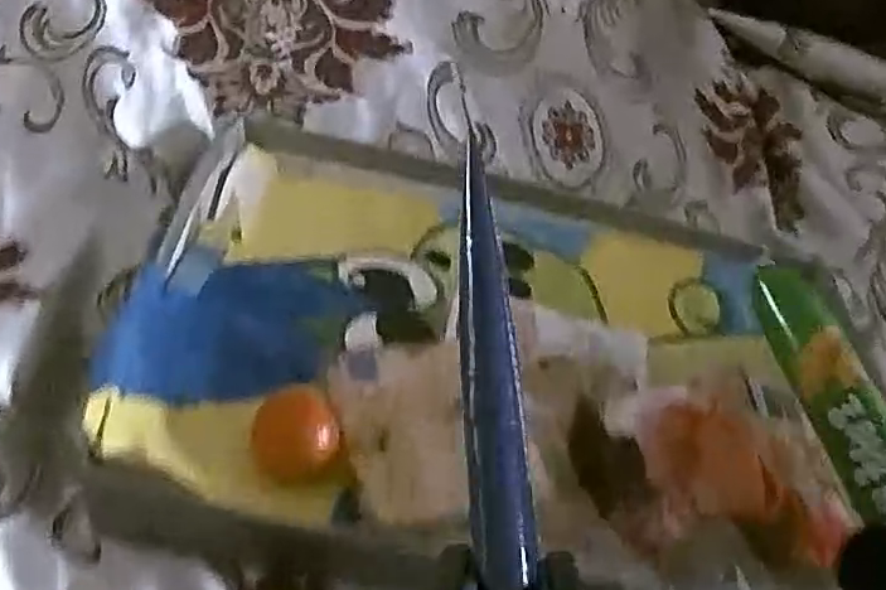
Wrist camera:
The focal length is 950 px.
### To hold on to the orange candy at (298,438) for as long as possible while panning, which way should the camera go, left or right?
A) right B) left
B) left

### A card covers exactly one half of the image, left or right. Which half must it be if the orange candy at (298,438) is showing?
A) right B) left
A) right

